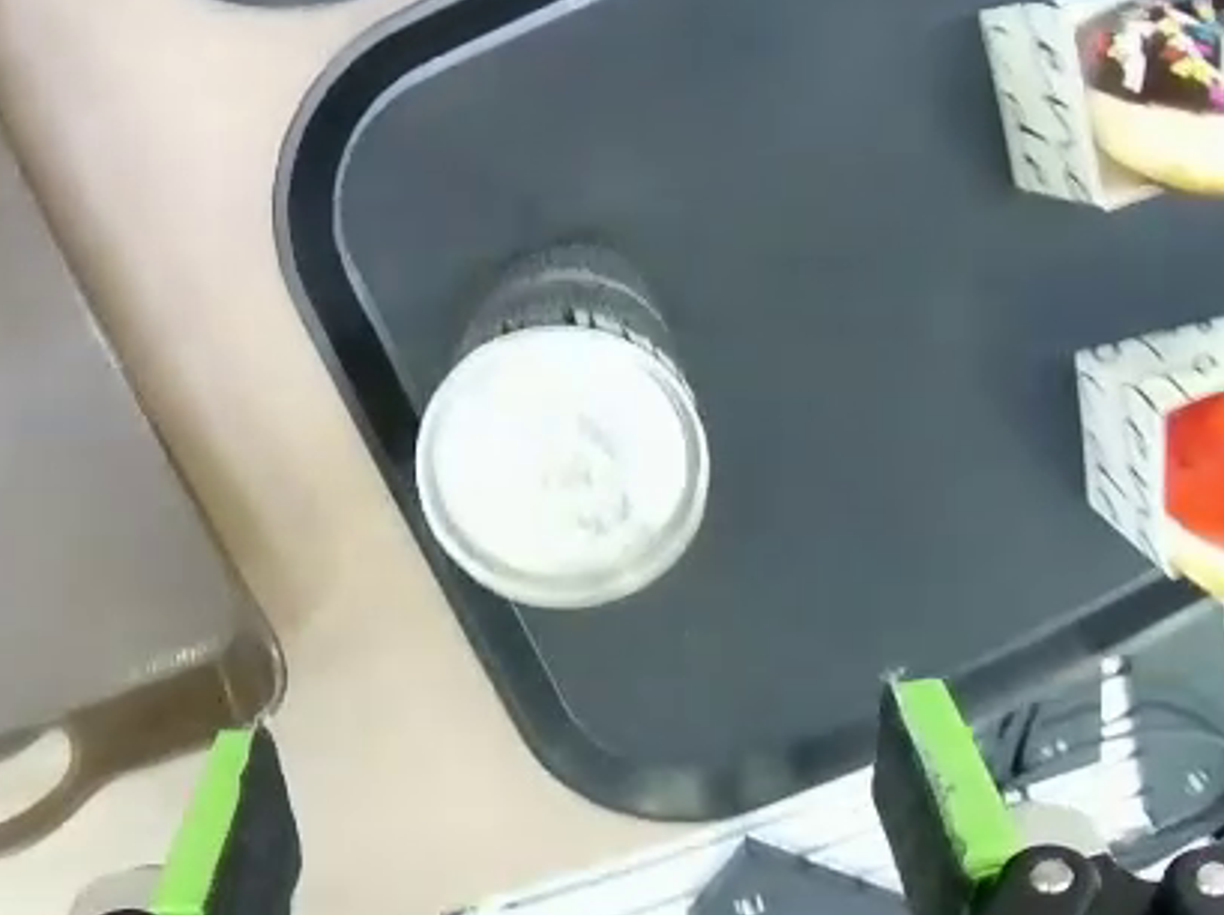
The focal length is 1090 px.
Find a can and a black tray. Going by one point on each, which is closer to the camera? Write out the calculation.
Can: at (564, 464), depth ≈ 19.2 cm
Black tray: at (728, 85), depth ≈ 28.1 cm
Compare the depths: 19.2 < 28.1
Closer: can
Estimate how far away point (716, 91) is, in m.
0.28
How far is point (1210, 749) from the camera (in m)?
0.49
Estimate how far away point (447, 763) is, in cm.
35.4
